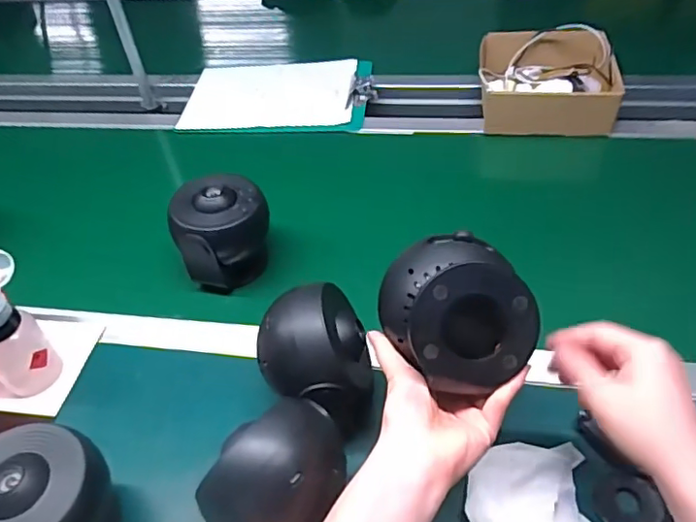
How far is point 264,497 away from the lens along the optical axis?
1.299 feet

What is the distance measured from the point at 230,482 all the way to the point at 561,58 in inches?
33.04

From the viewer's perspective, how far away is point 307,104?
954mm

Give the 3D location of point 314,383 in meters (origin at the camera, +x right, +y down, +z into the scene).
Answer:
(-0.028, 0.104, 0.479)

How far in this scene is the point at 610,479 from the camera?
49.5 cm

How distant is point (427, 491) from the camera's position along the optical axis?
1.210 feet

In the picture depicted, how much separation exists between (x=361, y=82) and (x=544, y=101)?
301 millimetres

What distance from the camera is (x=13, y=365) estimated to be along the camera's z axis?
0.571 m

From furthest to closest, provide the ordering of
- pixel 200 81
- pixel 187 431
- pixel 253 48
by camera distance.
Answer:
pixel 253 48 > pixel 200 81 > pixel 187 431

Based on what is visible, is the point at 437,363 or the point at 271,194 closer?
the point at 437,363

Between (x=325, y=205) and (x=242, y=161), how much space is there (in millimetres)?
156

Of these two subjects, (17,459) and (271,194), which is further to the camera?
(271,194)

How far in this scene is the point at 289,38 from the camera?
1297mm

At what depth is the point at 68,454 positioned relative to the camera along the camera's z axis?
1.432 feet

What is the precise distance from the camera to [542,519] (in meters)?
0.462

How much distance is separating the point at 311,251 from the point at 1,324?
1.722ft

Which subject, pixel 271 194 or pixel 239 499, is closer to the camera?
pixel 239 499

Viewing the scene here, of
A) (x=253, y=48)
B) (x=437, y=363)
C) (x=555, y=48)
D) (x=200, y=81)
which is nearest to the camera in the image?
(x=437, y=363)

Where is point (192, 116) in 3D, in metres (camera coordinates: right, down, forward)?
(-0.258, -0.240, 0.933)

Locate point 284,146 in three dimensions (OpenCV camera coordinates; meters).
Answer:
(-0.104, -0.189, 0.925)

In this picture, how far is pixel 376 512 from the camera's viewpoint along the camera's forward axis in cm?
36.4

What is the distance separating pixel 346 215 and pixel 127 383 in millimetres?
477

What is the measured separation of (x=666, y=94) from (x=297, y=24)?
801mm
